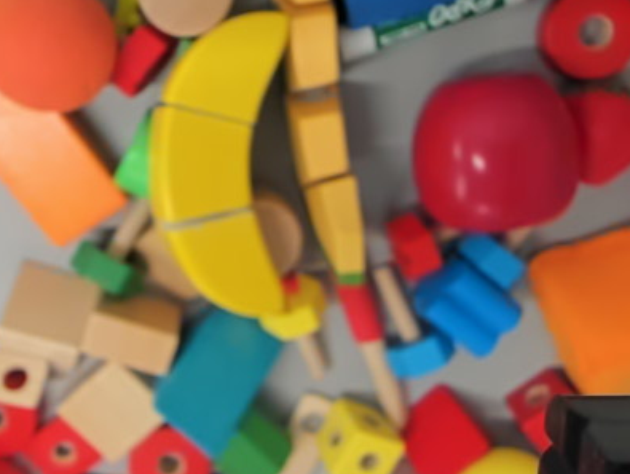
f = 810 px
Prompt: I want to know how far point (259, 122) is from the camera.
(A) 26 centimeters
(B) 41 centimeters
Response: B

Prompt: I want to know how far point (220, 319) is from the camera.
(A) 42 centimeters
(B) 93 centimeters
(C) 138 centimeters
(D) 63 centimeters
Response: A

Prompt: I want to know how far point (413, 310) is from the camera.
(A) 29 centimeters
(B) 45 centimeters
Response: B

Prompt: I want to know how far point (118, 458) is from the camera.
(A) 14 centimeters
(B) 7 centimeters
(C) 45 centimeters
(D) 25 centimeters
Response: C

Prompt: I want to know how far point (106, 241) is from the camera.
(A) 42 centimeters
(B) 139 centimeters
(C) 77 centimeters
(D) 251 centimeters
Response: A

